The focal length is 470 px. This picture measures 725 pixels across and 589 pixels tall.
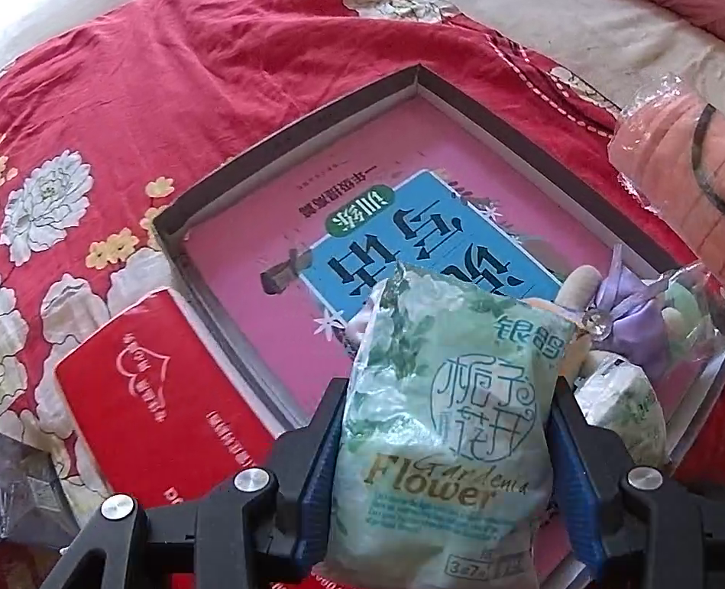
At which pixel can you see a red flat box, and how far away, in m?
(164, 422), 0.162 m

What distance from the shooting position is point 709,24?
1.344 feet

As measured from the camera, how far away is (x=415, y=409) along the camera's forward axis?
0.095 m

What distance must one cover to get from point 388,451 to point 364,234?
212 millimetres

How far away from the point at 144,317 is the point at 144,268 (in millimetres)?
123

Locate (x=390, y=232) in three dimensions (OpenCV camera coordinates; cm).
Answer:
(1.7, -3.8, 29.0)

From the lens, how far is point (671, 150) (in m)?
0.118

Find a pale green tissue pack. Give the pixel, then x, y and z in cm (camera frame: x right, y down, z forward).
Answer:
(447, 438), at (1.6, 2.9, 9.0)

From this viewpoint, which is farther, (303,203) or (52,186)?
(52,186)

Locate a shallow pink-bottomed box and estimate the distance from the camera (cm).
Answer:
(302, 132), 30.4 cm

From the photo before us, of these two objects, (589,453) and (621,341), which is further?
(621,341)

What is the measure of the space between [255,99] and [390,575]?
363 mm

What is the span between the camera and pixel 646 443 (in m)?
0.178

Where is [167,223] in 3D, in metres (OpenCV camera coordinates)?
(-0.122, -0.041, 0.271)

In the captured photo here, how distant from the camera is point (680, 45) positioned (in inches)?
15.71

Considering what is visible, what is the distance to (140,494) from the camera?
149 mm

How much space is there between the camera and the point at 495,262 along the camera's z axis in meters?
0.278

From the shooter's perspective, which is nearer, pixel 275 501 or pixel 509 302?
pixel 275 501

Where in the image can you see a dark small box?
(4, 491)

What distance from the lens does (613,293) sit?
209 millimetres

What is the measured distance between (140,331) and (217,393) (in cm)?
4.4
